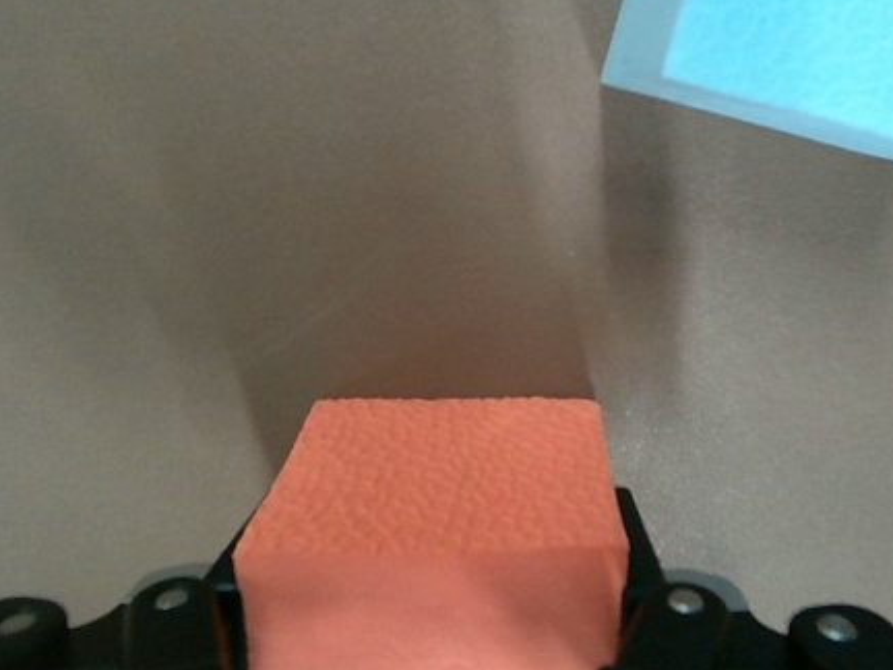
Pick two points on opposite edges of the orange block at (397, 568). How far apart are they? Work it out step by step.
Physical size ≈ 5.6 cm
Edges: (236, 568), (625, 568)
Apparent size = 625 − 236 = 389 px
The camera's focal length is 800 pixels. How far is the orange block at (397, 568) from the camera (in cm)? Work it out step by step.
Distance = focal length × physical size ÷ apparent size = 800 × 5.6 ÷ 389 = 11.5 cm
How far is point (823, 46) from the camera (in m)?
0.098
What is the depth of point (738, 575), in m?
0.181
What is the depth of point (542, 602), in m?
0.115
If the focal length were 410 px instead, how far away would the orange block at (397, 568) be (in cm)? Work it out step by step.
Distance = focal length × physical size ÷ apparent size = 410 × 5.6 ÷ 389 = 5.9 cm
